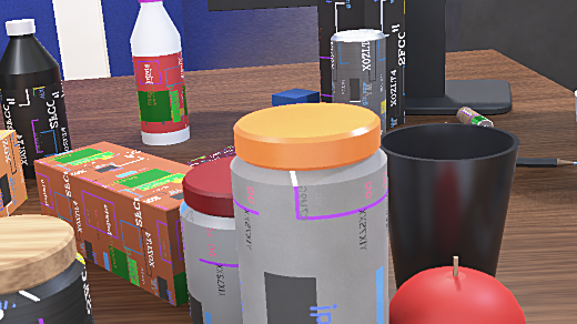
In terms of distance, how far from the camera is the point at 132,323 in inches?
18.71

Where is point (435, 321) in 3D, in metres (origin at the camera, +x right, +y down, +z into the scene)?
(0.070, 0.077, 0.362)

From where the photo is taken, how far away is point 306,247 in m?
0.327

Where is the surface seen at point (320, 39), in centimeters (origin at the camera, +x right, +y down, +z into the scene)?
(3.6, -14.4, 88.0)

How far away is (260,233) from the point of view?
333mm

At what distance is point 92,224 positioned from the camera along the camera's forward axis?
55.2 cm

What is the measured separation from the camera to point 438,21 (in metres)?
0.962

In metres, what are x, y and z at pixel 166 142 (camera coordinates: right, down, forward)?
(-0.148, -0.024, 0.885)

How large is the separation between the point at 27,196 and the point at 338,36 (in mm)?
350

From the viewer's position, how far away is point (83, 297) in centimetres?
36.2

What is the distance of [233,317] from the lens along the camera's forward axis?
43.2 centimetres

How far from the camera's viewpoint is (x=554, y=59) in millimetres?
1959

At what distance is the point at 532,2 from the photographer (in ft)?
6.279
